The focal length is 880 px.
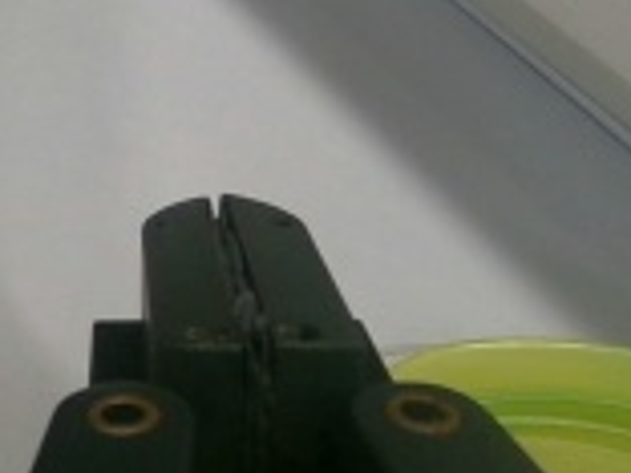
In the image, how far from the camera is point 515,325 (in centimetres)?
18.1

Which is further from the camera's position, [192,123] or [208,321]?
[192,123]

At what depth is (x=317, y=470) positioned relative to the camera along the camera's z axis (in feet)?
0.260

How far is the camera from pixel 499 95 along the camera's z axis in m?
0.207

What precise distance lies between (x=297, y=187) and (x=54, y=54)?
6.4 centimetres

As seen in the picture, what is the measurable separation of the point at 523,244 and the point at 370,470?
12.9 centimetres

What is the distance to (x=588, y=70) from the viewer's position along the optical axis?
0.652 ft

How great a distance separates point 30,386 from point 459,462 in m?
0.112

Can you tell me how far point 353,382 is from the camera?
80mm

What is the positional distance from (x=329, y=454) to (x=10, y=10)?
0.521 ft

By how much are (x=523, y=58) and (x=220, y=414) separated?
0.153 metres

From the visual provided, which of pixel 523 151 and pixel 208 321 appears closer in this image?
pixel 208 321

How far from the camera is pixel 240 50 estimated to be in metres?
0.202

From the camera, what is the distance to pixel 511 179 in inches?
7.75

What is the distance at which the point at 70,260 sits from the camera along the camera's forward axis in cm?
17.2

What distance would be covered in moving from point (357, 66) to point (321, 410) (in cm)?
13.7

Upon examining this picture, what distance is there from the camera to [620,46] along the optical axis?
19.8 cm

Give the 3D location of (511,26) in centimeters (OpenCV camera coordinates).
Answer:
(4.2, -4.7, 20.6)

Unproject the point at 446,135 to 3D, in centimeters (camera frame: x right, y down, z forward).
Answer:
(2.7, -2.2, 20.0)

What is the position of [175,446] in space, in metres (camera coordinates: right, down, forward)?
(-0.011, 0.016, 0.066)
